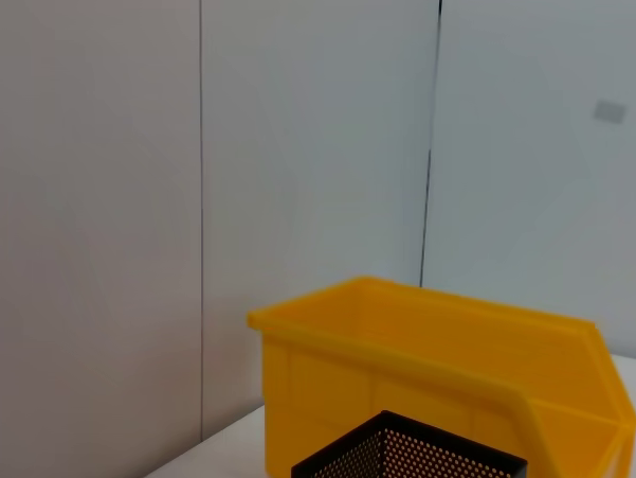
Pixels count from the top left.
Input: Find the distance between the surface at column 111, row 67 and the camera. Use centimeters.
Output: 40.3 cm
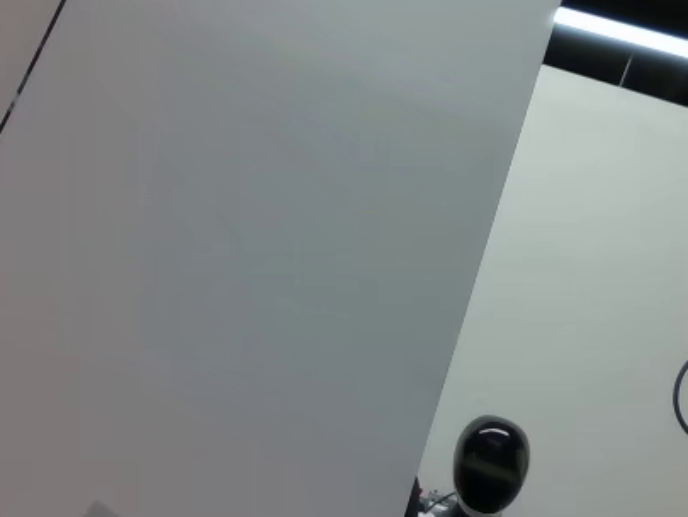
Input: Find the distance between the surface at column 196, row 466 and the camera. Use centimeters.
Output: 75.9 cm
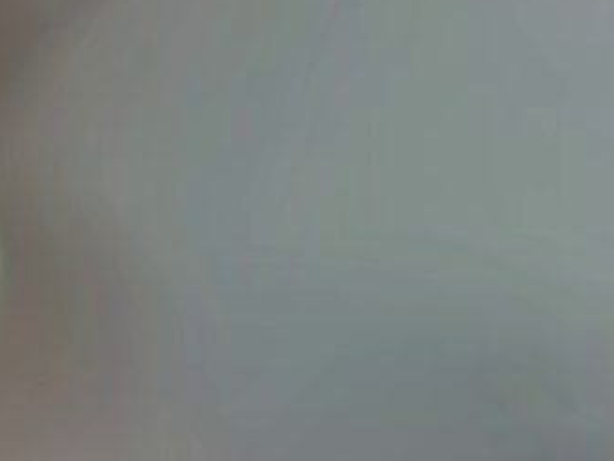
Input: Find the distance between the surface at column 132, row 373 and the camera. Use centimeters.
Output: 21.1 cm
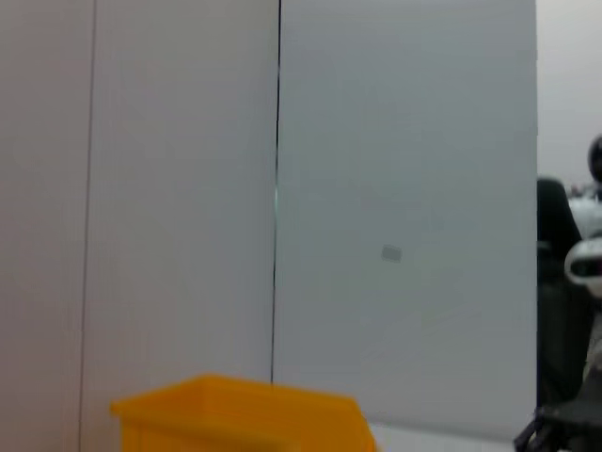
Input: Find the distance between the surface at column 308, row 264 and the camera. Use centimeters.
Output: 92.9 cm
